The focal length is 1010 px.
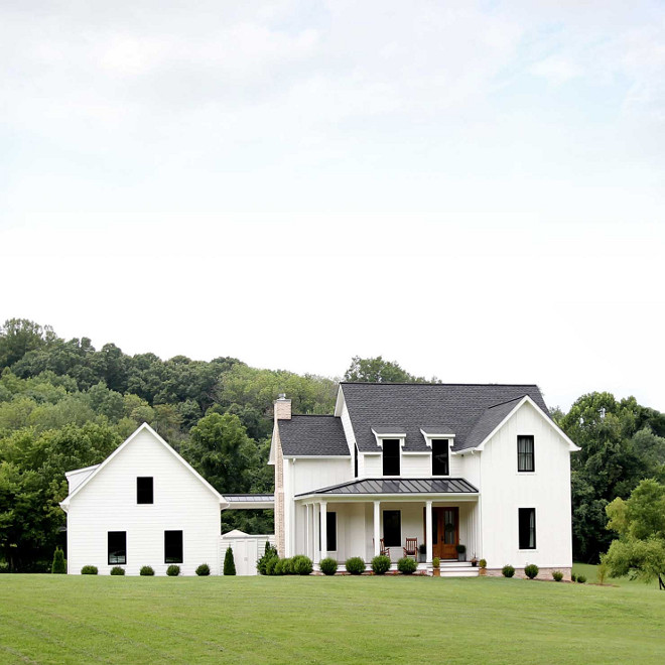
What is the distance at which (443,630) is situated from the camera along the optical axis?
22000 millimetres

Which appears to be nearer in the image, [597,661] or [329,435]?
[597,661]

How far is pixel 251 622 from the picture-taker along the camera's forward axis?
851 inches

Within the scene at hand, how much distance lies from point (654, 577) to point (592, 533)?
58.5 ft

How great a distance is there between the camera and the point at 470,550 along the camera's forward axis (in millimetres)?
41750

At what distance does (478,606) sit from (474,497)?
1409 centimetres

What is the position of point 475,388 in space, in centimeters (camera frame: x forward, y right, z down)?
(4738, 671, 263)

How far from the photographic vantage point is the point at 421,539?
1689 inches

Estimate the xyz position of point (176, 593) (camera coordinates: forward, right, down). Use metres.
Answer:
(25.97, -4.01, 6.74)

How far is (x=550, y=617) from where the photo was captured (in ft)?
85.6

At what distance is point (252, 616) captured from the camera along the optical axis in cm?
2242

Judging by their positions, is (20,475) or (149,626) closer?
(149,626)

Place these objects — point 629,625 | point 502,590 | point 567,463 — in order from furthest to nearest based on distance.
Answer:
point 567,463 → point 502,590 → point 629,625

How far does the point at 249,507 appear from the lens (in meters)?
53.7

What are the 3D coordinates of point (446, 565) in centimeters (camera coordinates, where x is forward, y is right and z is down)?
(4016, 456, 930)

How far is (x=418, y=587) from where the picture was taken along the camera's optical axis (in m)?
30.7

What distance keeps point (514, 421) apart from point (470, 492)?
11.3 ft

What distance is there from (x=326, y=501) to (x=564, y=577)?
10194 millimetres

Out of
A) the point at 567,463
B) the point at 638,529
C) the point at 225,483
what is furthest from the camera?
the point at 225,483

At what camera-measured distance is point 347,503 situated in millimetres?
43156

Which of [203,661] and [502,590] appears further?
[502,590]

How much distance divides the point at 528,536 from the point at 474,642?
21.5m

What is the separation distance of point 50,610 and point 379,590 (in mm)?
10416
